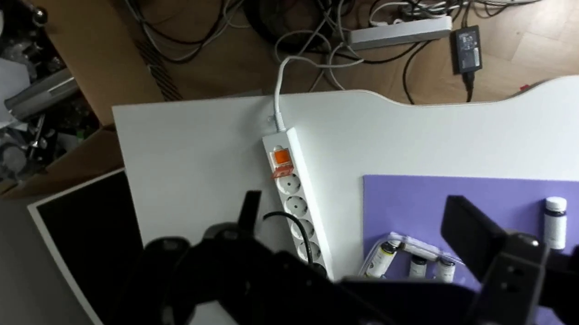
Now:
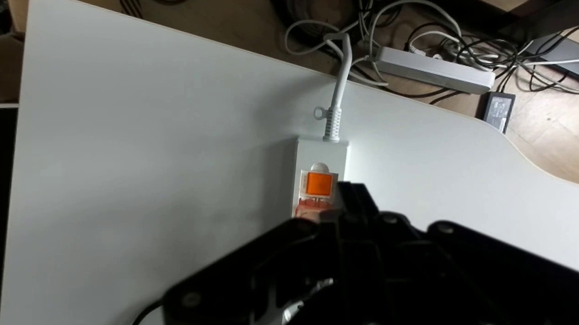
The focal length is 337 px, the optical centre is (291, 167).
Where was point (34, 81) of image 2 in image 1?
[127, 154]
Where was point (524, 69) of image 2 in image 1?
[476, 1]
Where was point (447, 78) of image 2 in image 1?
[411, 35]
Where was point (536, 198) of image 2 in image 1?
[406, 121]
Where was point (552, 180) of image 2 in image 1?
[410, 108]
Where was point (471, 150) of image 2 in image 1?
[359, 108]
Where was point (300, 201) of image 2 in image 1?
[276, 168]
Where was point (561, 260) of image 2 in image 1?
[436, 152]
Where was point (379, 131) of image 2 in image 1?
[307, 116]
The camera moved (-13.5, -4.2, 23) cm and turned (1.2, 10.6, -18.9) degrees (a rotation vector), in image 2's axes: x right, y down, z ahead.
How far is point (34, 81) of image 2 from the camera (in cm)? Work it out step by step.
In image 1: (127, 154)
Lens distortion: small
Without the rotation = (127, 154) rotated by (-1.2, -10.6, 18.9) degrees = (57, 91)
Disparity in x = 57 - 34 = 23 px
Pixels from centre = 57 - 291 = -234 px
Depth = (focal length * move right - pixels from centre * move ahead) / disparity = (337 * (-13.5) - (-234) * 23) / 23 = (-4549.5 - (-5382)) / 23 = 832.5 / 23 = 36.2 cm
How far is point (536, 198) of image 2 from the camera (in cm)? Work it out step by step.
In image 1: (406, 121)
Lens distortion: small
Without the rotation = (406, 121) rotated by (-1.2, -10.6, 18.9) degrees = (348, 158)
Disparity in x = 348 - 536 = -188 px
Pixels from centre = 348 - 291 = 57 px
Depth = (focal length * move right - pixels from centre * move ahead) / disparity = (337 * (-13.5) - 57 * 23) / (-188) = (-4549.5 - 1311) / (-188) = -5860.5 / (-188) = 31.2 cm
